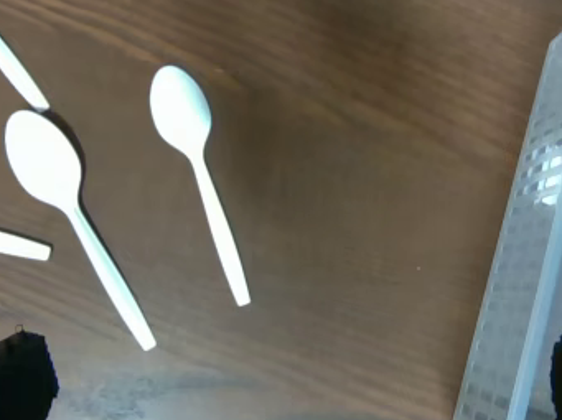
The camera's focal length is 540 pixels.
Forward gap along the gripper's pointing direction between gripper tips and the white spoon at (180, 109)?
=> 27.1 cm from the fingertips.
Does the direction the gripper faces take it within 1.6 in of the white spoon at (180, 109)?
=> No.
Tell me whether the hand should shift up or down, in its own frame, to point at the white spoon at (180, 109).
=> You'd move down.
